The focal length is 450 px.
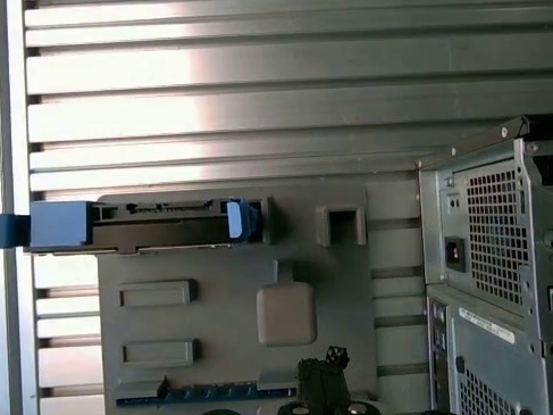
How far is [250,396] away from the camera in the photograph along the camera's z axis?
1.108ft

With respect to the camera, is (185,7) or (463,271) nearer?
(463,271)

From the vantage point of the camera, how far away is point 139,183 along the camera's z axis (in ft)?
1.21

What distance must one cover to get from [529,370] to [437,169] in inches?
6.88

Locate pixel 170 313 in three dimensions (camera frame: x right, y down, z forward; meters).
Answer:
(-0.083, 0.083, 0.358)

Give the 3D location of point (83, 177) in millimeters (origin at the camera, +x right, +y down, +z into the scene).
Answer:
(-157, -24, 371)

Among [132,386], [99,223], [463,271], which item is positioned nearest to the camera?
[99,223]

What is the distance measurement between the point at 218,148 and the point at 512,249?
230mm

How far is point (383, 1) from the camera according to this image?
36.8cm

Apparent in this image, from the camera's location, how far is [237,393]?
0.34 m

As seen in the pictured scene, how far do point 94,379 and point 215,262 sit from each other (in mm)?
136

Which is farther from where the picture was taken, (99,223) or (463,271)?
(463,271)

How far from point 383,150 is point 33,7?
0.31m

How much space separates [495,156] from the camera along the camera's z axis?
24.6 cm

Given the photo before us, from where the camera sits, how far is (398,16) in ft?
1.21

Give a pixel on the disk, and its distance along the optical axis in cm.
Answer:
(158,224), 21.4 cm

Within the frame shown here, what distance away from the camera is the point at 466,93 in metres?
0.37

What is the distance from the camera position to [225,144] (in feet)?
1.21
